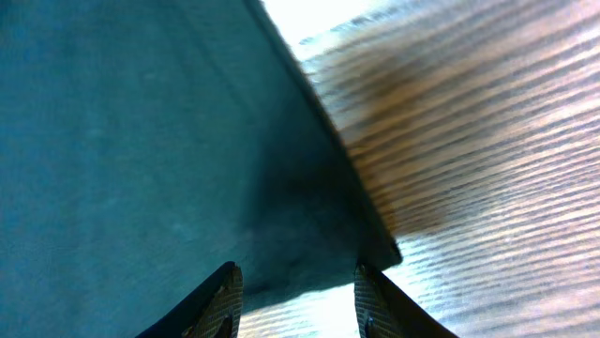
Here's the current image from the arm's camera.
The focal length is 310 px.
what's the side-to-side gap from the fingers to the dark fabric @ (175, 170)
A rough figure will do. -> Measured sideways from the fingers, the position of the dark fabric @ (175, 170) is 44 mm to the left.
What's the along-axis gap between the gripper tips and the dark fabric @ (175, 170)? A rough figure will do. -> The axial distance from the jaws to the dark fabric @ (175, 170) is 27 mm.
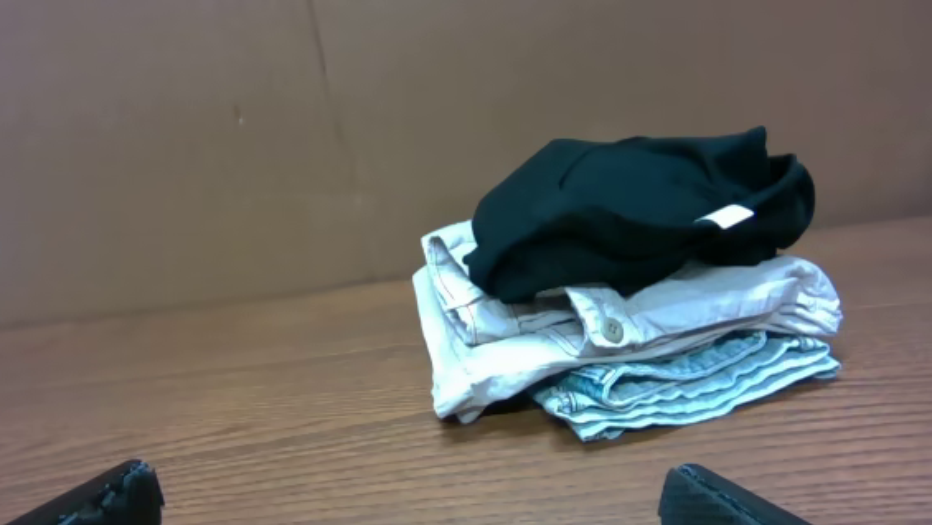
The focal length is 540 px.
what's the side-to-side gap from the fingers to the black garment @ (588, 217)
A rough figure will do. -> Measured sideways from the fingers, the position of the black garment @ (588, 217) is 108 mm to the right.
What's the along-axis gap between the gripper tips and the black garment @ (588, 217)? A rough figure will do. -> The axial distance from the jaws to the black garment @ (588, 217) is 249 mm.
